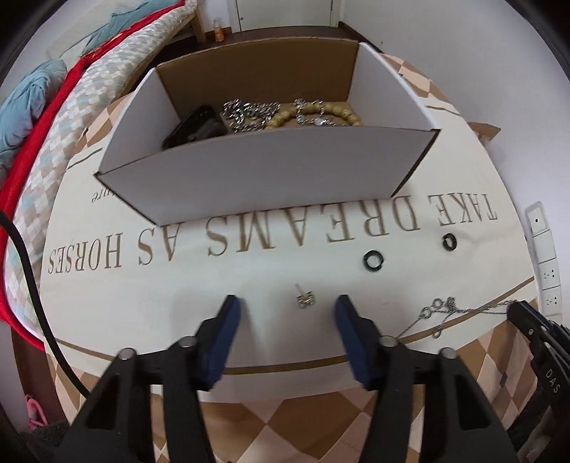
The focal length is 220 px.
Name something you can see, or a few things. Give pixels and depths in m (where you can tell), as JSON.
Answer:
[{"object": "silver chain", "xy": [249, 114]}, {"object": "beaded bracelet", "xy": [314, 116]}, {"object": "small earring", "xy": [305, 298], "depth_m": 0.126}, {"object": "white cardboard box", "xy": [264, 178], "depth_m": 0.110}]

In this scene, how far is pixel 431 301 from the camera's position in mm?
123

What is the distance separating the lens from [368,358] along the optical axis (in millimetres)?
70

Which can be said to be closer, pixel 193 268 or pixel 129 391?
pixel 129 391

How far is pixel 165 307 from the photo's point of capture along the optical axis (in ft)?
0.414

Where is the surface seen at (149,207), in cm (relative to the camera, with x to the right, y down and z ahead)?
(-8.8, -2.2, 11.9)

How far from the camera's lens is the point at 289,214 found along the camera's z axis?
0.474 ft

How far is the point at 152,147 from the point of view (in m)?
0.130

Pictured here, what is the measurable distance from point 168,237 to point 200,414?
126 mm

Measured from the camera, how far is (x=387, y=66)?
0.101 meters

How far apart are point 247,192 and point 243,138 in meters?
0.043

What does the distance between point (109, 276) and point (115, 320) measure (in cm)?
3.6

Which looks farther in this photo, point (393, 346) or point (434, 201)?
point (434, 201)

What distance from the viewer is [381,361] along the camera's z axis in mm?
69

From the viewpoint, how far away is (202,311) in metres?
0.126

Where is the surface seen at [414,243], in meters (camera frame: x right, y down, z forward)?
(0.090, 0.001, 0.136)

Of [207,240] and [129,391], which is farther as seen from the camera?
[207,240]

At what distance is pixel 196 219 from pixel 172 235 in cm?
2.1
